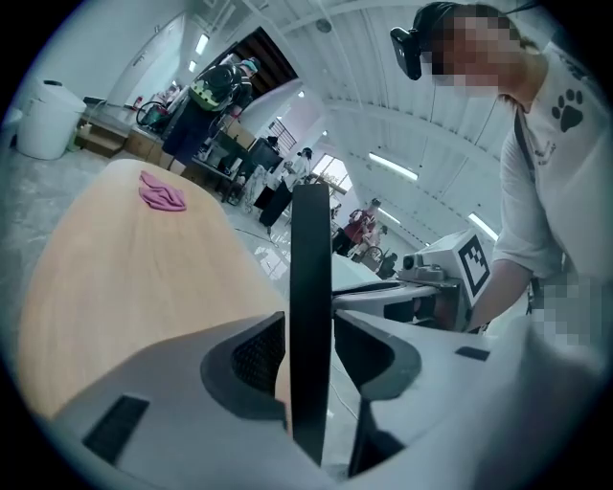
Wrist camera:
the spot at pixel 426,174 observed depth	233.9 cm
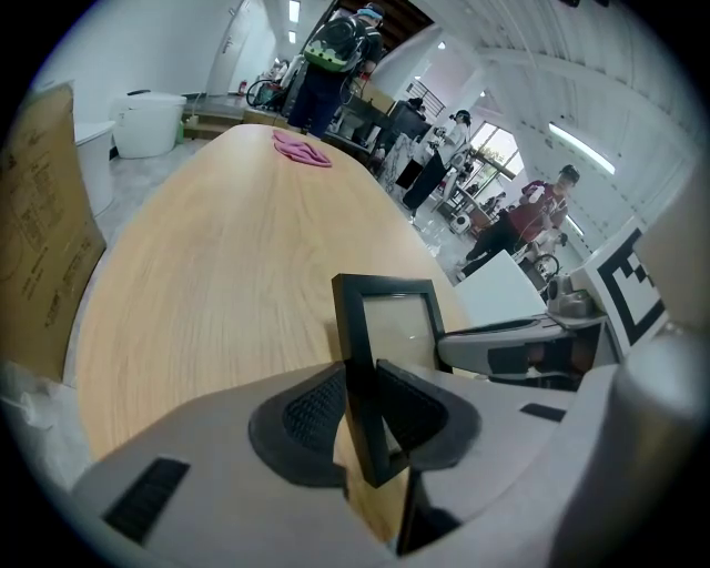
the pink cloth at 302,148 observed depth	35.3 cm
